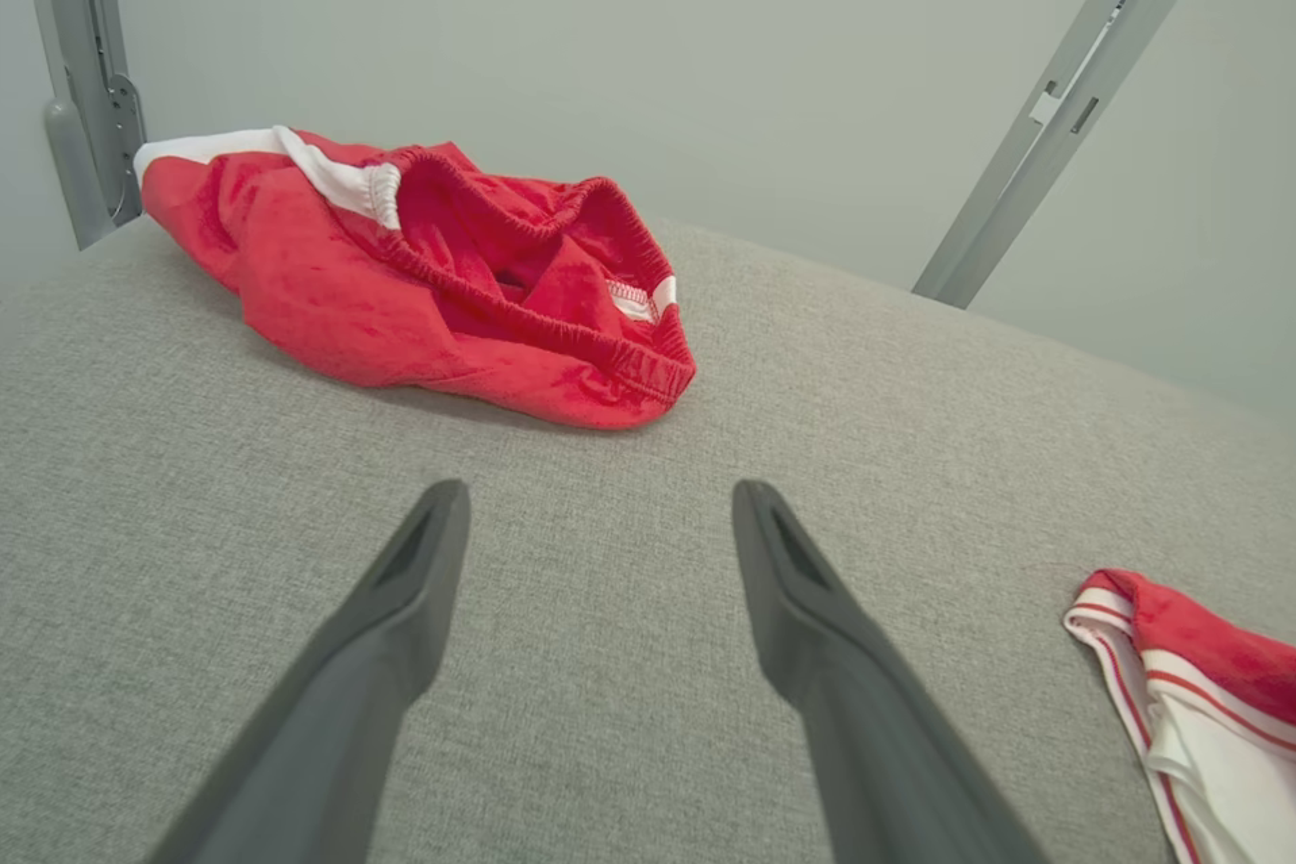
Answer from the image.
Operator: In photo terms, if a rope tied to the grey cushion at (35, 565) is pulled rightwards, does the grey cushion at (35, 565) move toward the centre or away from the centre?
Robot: toward the centre
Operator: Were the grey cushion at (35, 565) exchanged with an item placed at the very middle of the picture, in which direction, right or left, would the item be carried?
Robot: left
